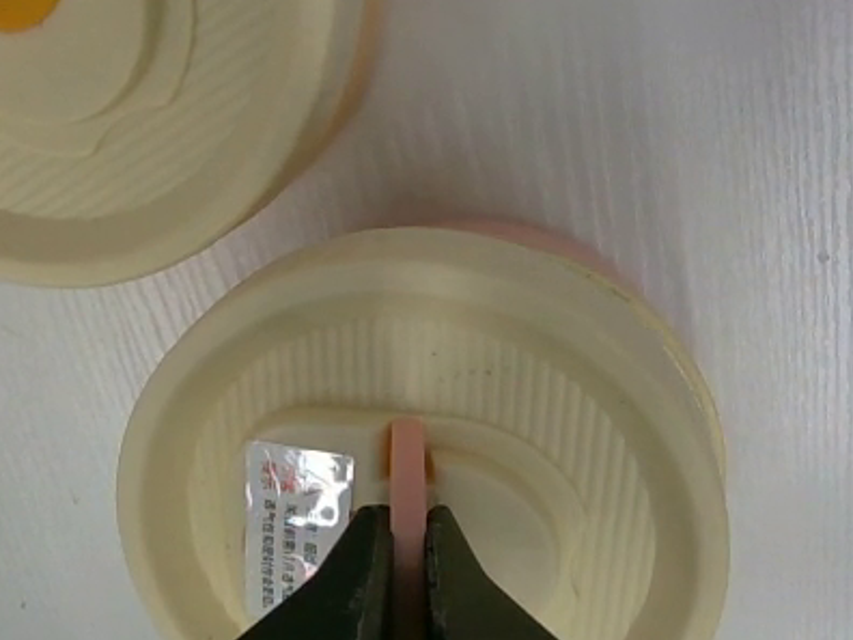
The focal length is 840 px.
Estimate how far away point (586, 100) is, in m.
0.195
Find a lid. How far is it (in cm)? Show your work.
Pixel: (556, 399)
Opposite edges: (131, 427), (719, 472)
Size in pixels = sqrt((719 - 131)**2 + (472 - 427)**2) = 590 px
Actual size ~ 10.7 cm
Depth = focal length * actual size / size in pixels = 840 * 10.7 / 590 = 15.2 cm
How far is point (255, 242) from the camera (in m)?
0.218
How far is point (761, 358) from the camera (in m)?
0.214
